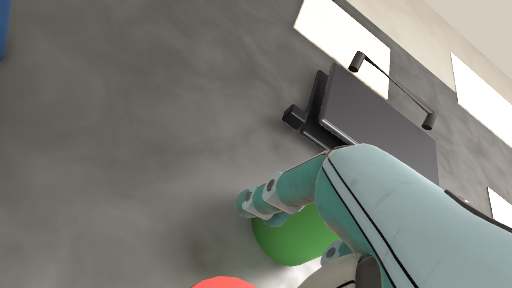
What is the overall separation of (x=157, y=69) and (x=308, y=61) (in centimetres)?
25.2

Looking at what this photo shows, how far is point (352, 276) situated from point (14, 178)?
0.270 metres

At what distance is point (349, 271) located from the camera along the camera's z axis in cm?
9.5

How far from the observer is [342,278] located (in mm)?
94

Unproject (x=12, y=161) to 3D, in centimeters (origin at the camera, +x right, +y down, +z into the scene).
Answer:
(-17.9, 1.3, 28.2)

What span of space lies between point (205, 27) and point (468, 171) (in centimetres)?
52.2

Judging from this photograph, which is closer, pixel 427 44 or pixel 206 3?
pixel 206 3

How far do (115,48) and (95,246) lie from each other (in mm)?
201

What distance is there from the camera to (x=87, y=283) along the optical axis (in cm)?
26.9

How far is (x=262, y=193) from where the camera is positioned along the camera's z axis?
188 mm

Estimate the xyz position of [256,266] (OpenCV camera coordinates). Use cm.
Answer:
(0.0, 11.2, 35.0)

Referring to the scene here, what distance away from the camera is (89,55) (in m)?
0.364

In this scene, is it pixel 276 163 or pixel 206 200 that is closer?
pixel 206 200

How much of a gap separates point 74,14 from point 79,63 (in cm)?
6.1

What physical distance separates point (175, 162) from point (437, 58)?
3.208 m

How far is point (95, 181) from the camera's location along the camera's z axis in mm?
308

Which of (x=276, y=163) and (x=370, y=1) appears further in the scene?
(x=370, y=1)

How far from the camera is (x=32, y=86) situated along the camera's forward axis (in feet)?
1.045

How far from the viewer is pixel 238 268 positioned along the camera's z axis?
0.339 meters

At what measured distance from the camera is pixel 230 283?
0.229 metres

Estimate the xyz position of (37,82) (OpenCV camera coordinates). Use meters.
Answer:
(-0.184, -0.052, 0.323)

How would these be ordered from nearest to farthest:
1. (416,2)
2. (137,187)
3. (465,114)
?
(137,187) → (465,114) → (416,2)

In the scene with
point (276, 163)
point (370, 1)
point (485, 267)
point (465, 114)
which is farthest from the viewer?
point (370, 1)
